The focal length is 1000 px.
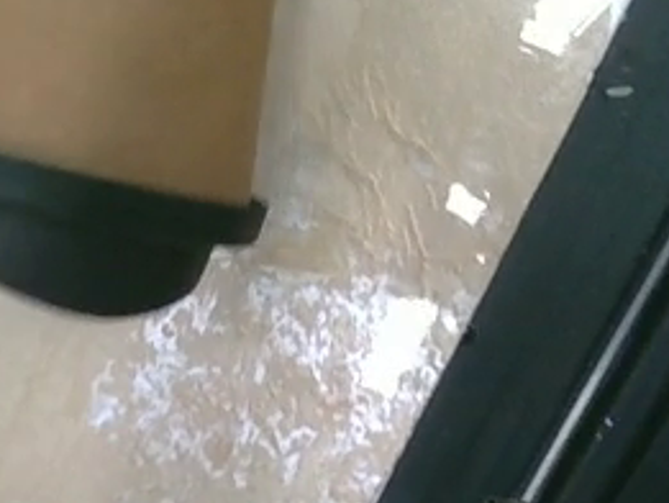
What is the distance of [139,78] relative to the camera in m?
0.163

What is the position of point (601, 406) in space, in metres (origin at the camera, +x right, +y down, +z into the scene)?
(0.070, 0.041, 0.266)

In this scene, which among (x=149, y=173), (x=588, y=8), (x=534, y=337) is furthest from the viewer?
(x=534, y=337)

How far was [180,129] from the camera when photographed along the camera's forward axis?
16.9cm

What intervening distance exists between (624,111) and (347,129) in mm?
66

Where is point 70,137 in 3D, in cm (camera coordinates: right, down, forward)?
(-4.2, -1.8, 15.9)

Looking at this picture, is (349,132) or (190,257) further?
(349,132)

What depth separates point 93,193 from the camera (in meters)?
0.157

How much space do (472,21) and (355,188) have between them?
0.155 ft

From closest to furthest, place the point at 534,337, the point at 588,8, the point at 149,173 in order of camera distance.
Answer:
the point at 149,173
the point at 588,8
the point at 534,337

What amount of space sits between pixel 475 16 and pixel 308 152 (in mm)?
50

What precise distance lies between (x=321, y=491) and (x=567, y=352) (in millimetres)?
76

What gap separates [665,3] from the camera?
0.242 meters

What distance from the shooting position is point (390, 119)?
0.807 feet

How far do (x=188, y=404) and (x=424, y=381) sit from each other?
2.48 inches

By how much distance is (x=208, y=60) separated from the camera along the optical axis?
0.562 feet

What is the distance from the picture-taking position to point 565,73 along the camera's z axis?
0.244 m

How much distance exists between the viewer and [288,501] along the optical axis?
272 millimetres

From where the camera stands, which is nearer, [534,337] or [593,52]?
[593,52]

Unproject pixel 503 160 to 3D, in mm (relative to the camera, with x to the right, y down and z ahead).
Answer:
(41, -21, 249)

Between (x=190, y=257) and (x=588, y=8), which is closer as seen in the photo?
(x=190, y=257)

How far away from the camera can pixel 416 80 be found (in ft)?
0.800

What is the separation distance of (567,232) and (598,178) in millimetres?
15
